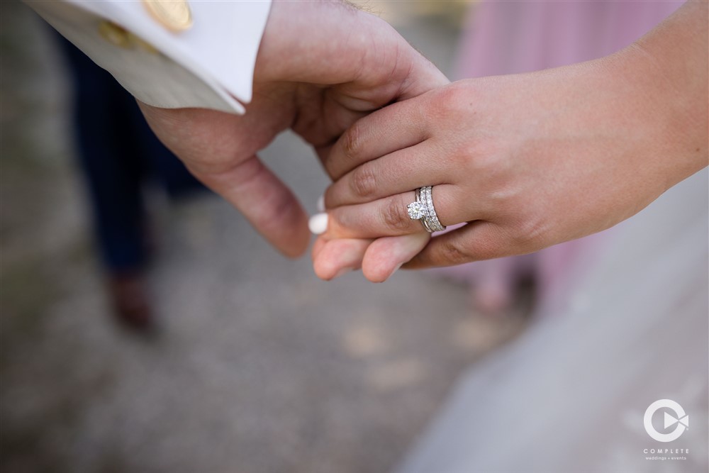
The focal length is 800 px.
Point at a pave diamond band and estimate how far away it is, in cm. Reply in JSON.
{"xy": [425, 210], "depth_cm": 31.3}
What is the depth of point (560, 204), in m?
0.295
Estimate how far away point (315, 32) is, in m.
0.290
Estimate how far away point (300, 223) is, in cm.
38.1
